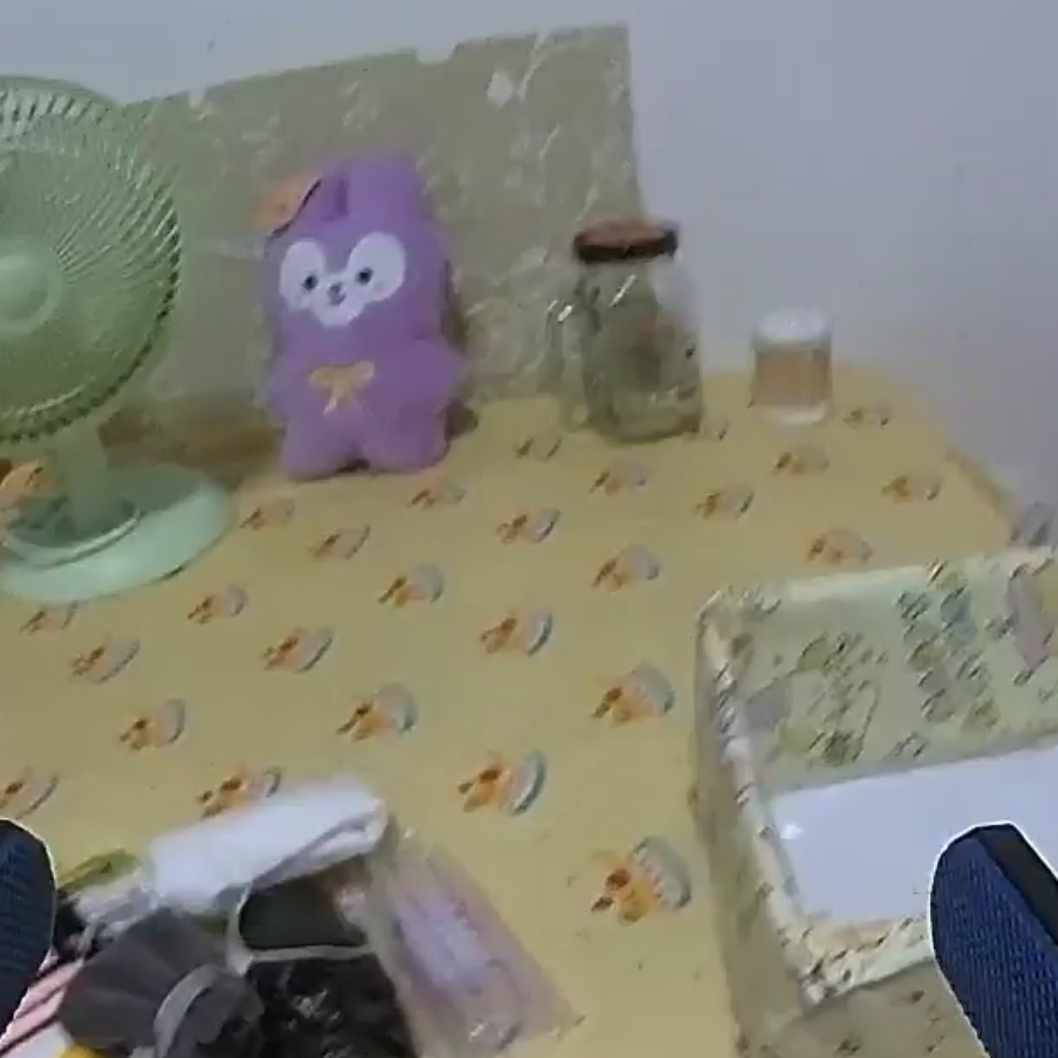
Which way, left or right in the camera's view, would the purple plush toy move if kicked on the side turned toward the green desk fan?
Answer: right
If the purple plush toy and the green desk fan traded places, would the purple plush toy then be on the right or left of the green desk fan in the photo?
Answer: left
